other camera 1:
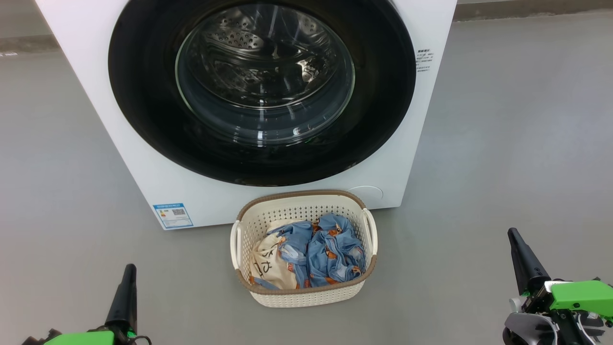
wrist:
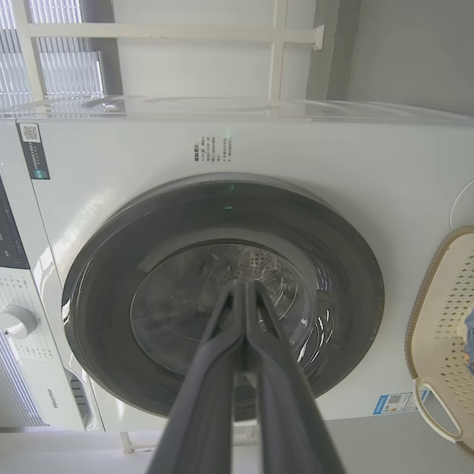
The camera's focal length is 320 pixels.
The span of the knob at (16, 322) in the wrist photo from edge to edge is 5cm.
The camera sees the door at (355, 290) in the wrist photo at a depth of 47cm.
